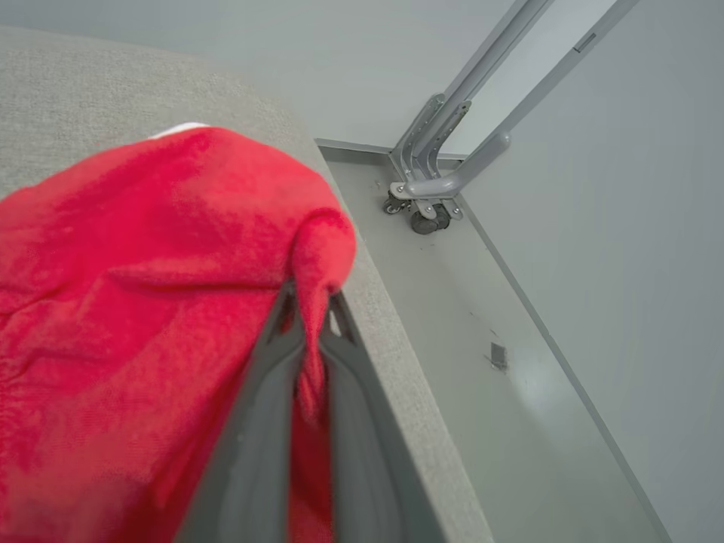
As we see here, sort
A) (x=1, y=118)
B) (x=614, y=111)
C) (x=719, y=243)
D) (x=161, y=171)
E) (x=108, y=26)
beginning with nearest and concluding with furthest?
(x=161, y=171) < (x=1, y=118) < (x=108, y=26) < (x=719, y=243) < (x=614, y=111)

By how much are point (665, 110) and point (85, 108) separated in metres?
0.763

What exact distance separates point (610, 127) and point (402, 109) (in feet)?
1.257

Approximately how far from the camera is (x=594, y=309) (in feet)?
2.271

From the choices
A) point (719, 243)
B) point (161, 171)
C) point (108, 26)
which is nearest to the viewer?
point (161, 171)

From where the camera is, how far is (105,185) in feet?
0.354

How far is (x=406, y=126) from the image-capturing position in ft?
2.843

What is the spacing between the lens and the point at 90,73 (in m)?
0.213

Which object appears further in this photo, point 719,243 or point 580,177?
point 580,177

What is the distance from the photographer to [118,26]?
462 mm

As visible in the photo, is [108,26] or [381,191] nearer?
[108,26]

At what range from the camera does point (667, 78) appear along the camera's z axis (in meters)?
0.601

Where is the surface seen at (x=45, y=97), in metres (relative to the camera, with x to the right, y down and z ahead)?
(-0.180, -0.100, 0.185)

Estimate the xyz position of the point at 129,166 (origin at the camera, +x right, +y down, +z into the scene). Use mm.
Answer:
(-75, -34, 111)

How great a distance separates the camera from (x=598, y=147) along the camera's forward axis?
675 mm

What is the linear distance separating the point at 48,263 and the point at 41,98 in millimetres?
153

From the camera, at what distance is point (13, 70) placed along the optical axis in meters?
0.184

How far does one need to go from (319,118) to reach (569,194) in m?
0.491

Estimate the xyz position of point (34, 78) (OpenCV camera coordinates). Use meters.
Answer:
(-0.192, -0.115, 0.188)

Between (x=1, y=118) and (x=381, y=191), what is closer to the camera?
(x=1, y=118)

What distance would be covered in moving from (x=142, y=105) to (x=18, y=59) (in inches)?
2.96

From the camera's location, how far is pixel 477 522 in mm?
200

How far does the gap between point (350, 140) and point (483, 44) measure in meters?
0.328
